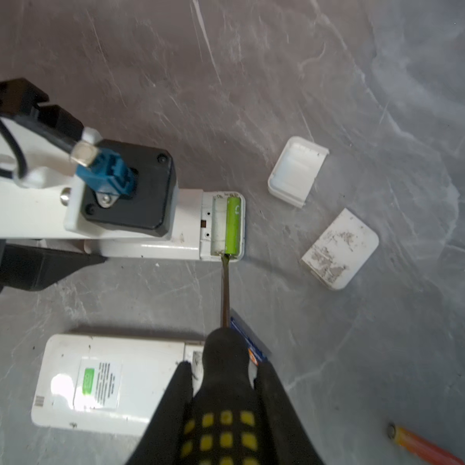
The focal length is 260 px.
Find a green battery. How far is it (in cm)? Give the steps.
Pixel: (234, 200)
Opposite edges: (231, 257), (234, 196)
Size in pixels = sqrt((234 - 231)**2 + (257 - 196)**2) = 61 px
Physical size ~ 4.7 cm
Distance from the camera = focal length * physical size / size in pixels = 260 * 4.7 / 61 = 20.0 cm
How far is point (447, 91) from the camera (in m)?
0.248
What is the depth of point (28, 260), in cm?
14.4
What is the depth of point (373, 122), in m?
0.244
